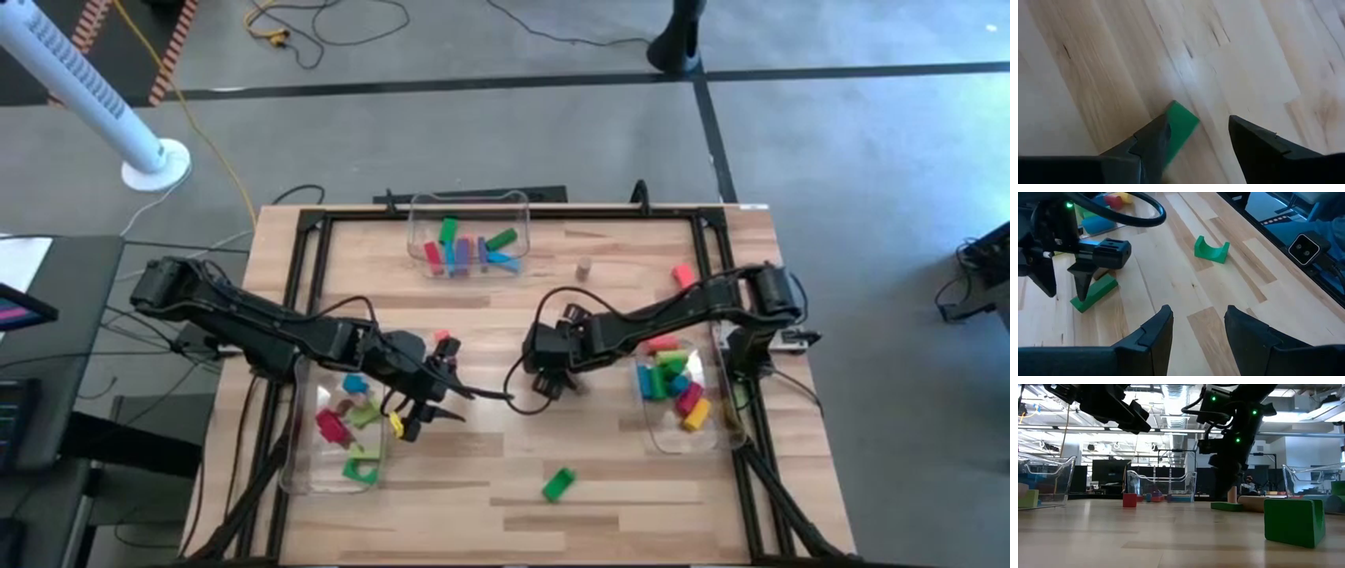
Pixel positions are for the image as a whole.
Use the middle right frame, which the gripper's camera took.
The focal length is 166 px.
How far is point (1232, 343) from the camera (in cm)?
9.1
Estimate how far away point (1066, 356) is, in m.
0.036
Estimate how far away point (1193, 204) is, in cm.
43.6
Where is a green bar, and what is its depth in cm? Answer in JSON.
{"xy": [1094, 293], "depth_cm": 26.6}
